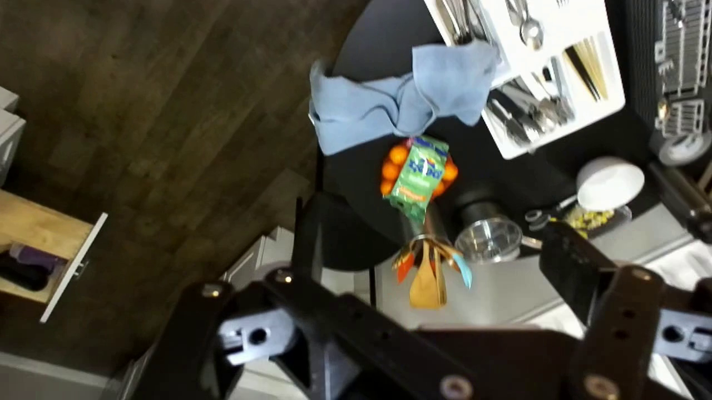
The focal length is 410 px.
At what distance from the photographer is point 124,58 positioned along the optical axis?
1.608 meters

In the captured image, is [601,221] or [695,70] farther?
[601,221]

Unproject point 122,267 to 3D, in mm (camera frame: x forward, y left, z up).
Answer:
(2478, 1430, -402)

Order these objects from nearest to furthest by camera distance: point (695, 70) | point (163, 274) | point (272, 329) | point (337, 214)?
point (272, 329) → point (695, 70) → point (337, 214) → point (163, 274)

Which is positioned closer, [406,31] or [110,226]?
[406,31]

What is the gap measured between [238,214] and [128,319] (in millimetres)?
1391

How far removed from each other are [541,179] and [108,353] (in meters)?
3.415

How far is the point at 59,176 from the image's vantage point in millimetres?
1990

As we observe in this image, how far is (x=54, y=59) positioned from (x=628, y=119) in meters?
1.988

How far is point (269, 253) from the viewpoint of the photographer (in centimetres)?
224.2

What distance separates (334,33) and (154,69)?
737mm

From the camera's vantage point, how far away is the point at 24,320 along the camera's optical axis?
9.307ft

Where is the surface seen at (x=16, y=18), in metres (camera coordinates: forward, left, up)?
(1.492, 1.246, 0.671)

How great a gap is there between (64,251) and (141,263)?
1.028m

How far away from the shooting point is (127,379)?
10.140 feet

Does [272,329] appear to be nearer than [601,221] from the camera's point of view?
Yes

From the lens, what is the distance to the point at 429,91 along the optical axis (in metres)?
0.902

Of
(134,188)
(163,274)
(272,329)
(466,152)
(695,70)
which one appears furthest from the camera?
(163,274)

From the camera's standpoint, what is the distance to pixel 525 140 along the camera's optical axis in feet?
3.335

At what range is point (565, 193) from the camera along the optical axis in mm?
1206

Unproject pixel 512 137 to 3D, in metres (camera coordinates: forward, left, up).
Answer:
(1.013, -0.383, 0.159)

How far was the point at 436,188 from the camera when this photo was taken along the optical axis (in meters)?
1.103

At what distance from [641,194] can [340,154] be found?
909 millimetres
